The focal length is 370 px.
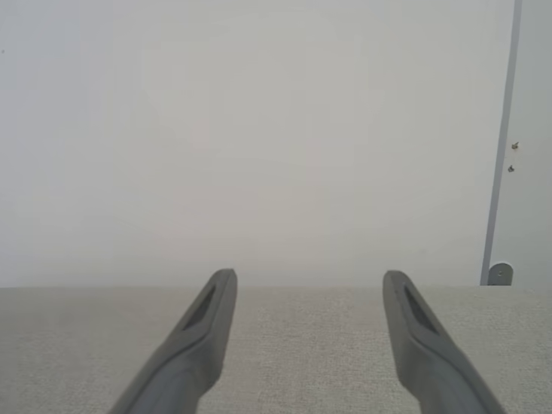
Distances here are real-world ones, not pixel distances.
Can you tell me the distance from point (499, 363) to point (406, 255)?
0.323m

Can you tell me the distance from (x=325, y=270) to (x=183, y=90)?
0.379 meters

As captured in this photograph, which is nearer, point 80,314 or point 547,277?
point 80,314

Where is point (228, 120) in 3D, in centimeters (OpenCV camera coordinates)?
(-7.3, -13.6, 60.0)

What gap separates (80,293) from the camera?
1.751 ft

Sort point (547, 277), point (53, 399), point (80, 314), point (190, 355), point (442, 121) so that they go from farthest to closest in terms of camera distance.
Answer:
point (547, 277)
point (442, 121)
point (80, 314)
point (53, 399)
point (190, 355)

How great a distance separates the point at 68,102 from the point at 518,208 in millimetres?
769

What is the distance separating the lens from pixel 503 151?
1.894 feet

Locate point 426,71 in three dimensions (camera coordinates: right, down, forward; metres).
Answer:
(0.218, -0.197, 0.530)

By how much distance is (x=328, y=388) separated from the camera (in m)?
0.307

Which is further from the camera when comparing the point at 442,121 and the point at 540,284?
the point at 540,284

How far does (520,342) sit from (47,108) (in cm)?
73.1

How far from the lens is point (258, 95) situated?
57.9 cm

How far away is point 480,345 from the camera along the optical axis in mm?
333

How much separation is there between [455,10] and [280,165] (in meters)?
0.333

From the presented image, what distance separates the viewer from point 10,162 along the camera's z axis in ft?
2.222

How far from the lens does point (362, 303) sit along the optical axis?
1.385ft

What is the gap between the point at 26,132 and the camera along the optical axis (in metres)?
0.654

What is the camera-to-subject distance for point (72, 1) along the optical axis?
1.876ft

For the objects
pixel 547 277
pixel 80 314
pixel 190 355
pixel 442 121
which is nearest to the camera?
pixel 190 355

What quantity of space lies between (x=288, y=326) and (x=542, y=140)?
0.506 metres

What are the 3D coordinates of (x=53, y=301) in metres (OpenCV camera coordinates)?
(-0.297, 0.128, 0.521)

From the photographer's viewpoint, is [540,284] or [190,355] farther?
[540,284]
